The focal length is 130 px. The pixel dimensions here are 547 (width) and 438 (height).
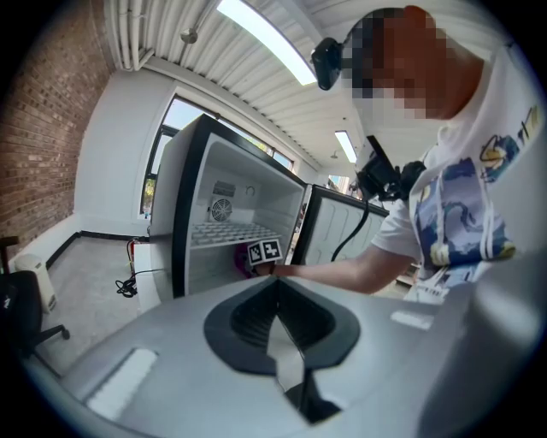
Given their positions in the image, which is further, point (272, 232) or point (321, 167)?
point (321, 167)

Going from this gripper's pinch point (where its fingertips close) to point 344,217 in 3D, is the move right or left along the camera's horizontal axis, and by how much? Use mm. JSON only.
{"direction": "right", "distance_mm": 249}

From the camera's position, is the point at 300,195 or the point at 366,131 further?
the point at 366,131

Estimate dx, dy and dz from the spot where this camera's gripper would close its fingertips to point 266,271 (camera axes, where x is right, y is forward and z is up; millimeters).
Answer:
(-39, 259, -123)

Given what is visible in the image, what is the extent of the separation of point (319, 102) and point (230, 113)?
1600mm

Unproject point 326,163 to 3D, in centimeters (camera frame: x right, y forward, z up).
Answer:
(169.5, 398.1, 168.4)

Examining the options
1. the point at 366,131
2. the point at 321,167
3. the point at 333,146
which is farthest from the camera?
the point at 321,167

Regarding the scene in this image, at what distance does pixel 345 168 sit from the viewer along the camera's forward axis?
3.618 metres

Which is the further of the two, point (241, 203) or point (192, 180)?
point (241, 203)

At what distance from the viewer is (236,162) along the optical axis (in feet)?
0.872

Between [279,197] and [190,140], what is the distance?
1.237ft

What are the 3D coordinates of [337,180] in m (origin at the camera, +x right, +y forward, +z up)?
(1.981, 3.884, 1.076)

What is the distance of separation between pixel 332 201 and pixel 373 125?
91.13 inches

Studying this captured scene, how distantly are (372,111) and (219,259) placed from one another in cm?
249.8

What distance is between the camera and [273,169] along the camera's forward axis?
27.8 centimetres

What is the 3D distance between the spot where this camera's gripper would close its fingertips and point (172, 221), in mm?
165

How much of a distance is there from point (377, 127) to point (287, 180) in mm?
2486

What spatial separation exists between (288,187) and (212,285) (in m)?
0.437

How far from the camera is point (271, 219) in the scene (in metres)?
0.508

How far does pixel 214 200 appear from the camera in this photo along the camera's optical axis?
0.386 metres

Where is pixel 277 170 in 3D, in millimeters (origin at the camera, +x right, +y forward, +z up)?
(2, 289, 101)

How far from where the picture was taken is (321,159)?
380.5cm

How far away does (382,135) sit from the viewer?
1699mm

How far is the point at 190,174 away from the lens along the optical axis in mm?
146

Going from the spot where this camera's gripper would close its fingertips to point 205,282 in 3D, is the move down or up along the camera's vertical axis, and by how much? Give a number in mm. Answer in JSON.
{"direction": "down", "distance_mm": 189}

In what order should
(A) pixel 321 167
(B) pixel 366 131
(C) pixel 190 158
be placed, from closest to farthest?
(C) pixel 190 158
(B) pixel 366 131
(A) pixel 321 167

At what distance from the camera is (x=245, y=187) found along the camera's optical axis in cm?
47.7
